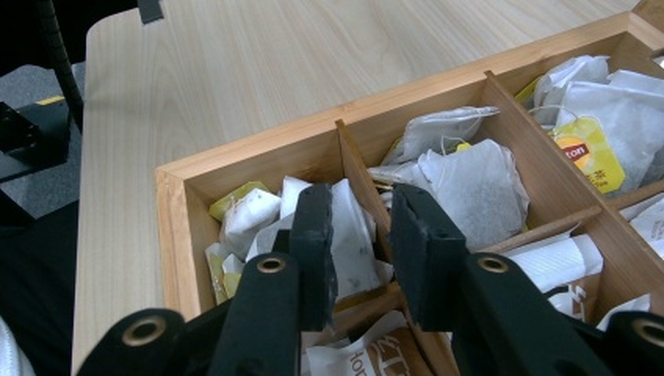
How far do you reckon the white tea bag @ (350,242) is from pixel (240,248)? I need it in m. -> 0.060
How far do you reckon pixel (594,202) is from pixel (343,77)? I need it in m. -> 0.191
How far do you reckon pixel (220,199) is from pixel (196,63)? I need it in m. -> 0.191
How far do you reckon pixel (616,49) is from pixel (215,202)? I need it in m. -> 0.197
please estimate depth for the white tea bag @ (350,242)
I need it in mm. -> 108
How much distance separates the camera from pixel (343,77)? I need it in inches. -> 10.4
